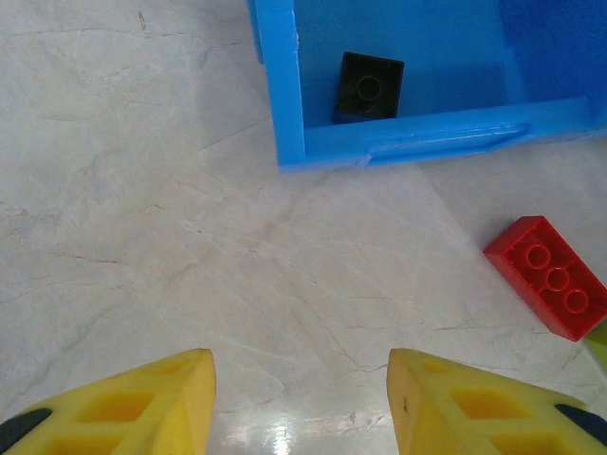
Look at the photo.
(1) If the gripper moved sideways into the red lego seen at <550, 278>, which side of the gripper, right or left, would lead into the contact, as the camera sees it?
Solution: right
(2) Taking error as where the robot ended minus where it should be, in image x increasing rightward: if it should be at the red lego seen at <550, 278> but ended at the black lego seen at <369, 87>, is the error negative or positive?
Solution: negative
(3) If a loop walks image rows from top to bottom, which of the black lego seen at <369, 87> or the red lego seen at <550, 278> does it hit first?
Solution: the black lego
(4) Calling sorted(objects, key=lambda o: o.y) on pixel coordinates with y pointing down, which is first, the red lego seen at <550, 278> or the black lego seen at <369, 87>?
Solution: the black lego
